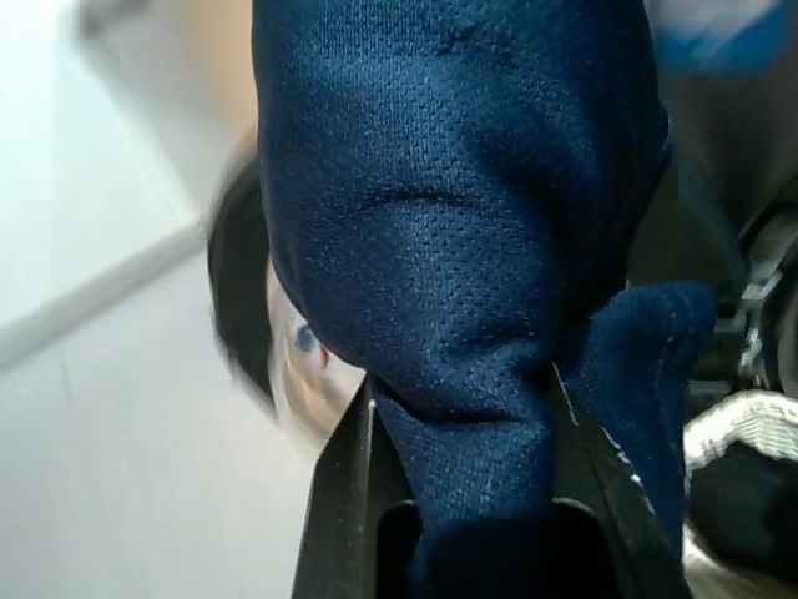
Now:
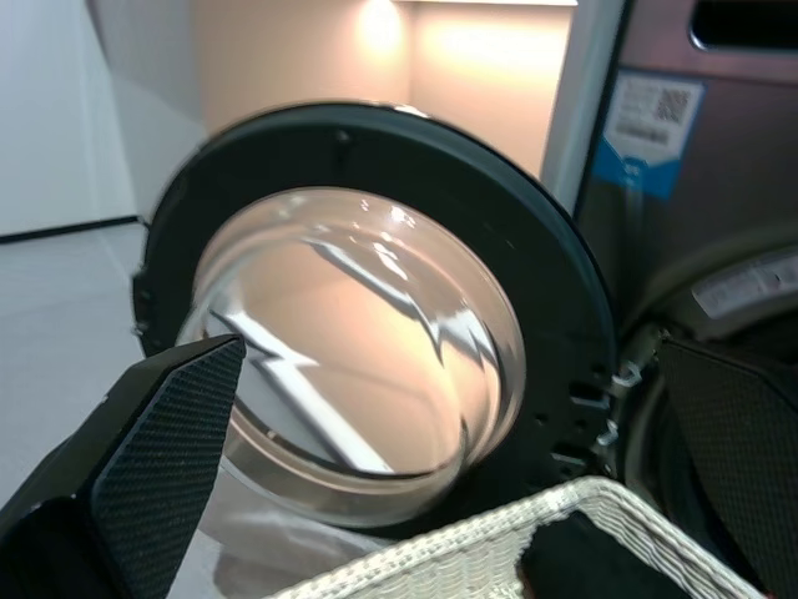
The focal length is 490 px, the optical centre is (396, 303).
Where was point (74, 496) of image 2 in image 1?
on the gripper
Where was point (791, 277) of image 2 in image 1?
out of view
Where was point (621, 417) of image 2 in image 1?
[762, 324]
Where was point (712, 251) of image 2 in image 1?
out of view
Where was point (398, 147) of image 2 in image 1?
hidden
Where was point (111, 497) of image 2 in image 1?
on the gripper
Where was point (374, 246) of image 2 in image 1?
hidden
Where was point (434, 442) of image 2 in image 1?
hidden
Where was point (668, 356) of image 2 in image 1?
on the gripper
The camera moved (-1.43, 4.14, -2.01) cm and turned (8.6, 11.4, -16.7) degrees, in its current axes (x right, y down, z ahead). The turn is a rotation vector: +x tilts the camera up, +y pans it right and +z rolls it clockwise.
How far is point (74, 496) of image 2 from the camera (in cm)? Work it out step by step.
Match in image 1: it moves with the camera, so can't triangulate
Depth by eye ≈ 5.7 cm
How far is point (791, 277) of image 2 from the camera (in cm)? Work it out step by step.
Match in image 1: out of view, so can't triangulate
Depth by eye ≈ 29.2 cm
